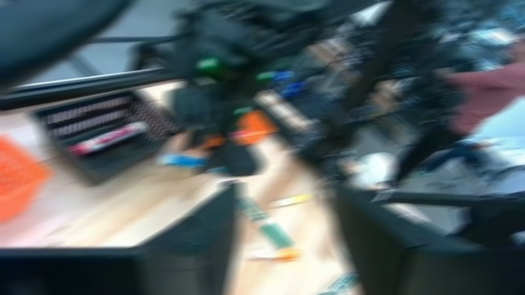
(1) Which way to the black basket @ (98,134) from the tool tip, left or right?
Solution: left
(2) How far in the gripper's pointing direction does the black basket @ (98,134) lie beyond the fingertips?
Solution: 11.0 in
